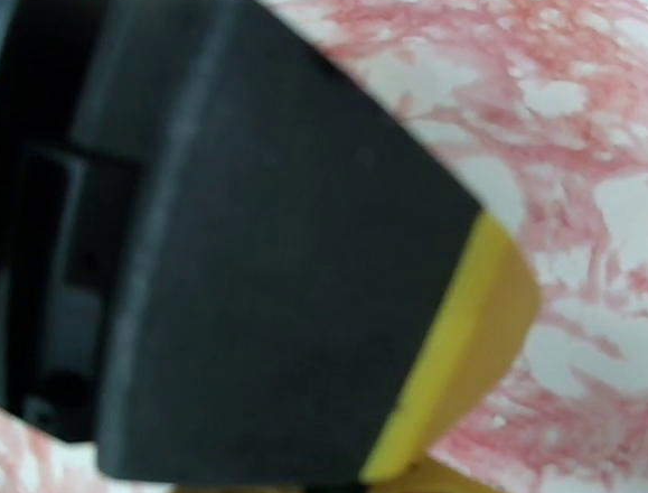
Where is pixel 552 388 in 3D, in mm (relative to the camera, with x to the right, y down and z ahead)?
(114, 72, 207)

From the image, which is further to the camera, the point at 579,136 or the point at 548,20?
the point at 548,20

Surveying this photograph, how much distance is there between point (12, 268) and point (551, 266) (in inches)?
9.81

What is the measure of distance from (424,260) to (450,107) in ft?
0.938

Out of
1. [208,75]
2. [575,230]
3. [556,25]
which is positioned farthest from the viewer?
[556,25]

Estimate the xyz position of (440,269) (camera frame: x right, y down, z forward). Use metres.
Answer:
(0.011, 0.002, 0.045)

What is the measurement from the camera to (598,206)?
239mm

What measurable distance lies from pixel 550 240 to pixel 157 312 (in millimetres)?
246

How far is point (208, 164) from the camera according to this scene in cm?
3.8

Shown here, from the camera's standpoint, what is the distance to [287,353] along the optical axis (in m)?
0.044

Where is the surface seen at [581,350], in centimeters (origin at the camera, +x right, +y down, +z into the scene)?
(13.3, 5.5, 21.0)

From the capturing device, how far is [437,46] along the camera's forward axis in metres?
0.333

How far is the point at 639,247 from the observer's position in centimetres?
22.0

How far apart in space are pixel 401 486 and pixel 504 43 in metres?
0.339

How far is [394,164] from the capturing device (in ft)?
0.136

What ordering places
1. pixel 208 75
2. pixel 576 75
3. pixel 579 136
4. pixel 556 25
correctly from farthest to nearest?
1. pixel 556 25
2. pixel 576 75
3. pixel 579 136
4. pixel 208 75

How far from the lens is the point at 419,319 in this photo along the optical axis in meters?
0.045

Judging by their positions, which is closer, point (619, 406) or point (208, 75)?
point (208, 75)

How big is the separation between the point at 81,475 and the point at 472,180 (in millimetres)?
329

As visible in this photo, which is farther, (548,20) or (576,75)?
(548,20)

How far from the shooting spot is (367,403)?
0.047 meters

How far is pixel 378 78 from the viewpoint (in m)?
0.334

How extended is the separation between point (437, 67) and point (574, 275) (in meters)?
0.184
